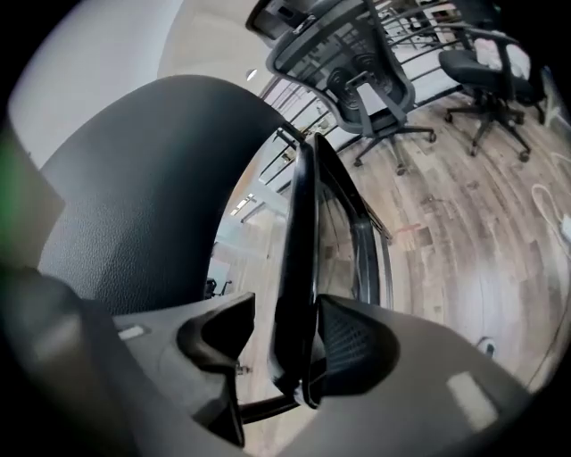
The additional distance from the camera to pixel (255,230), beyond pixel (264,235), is 0.32 m.
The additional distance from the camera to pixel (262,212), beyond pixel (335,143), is 1.00 m.
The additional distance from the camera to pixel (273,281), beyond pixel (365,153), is 0.30 m.
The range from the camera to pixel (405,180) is 0.68 m.
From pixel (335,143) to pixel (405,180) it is 0.91 m.
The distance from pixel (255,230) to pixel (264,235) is 0.39 m.
